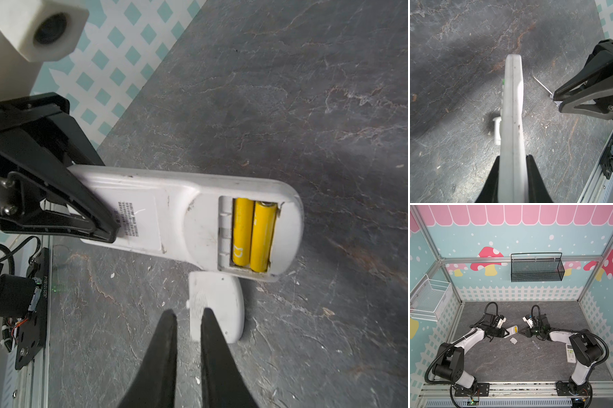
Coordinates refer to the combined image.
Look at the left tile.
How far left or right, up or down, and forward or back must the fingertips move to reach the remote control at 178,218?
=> left: 0.4 cm / up: 1.8 cm / forward: 4.9 cm
